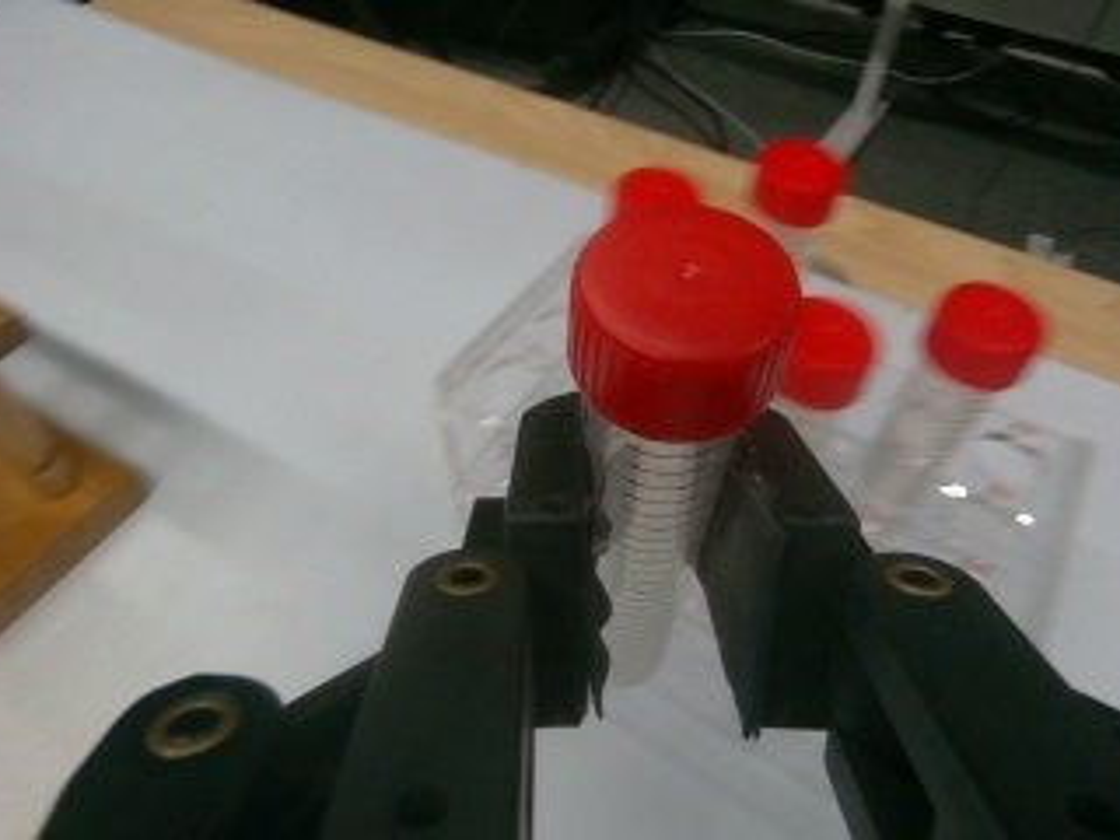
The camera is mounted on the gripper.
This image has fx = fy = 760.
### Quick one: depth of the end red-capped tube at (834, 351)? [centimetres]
About 13.6 cm

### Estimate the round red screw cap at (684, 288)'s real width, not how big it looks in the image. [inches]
About 0.7 in

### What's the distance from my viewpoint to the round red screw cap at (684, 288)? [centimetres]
About 6.6 cm

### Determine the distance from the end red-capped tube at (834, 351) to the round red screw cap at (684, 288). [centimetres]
About 7.9 cm

